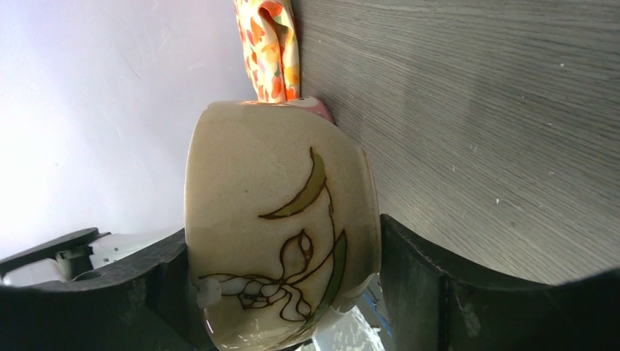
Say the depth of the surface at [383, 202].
300 mm.
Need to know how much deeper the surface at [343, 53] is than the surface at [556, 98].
157 mm.
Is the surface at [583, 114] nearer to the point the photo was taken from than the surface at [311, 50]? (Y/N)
Y.
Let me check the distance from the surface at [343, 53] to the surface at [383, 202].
146 mm.
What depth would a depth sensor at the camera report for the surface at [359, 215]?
114 mm.
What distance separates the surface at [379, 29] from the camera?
236 mm.
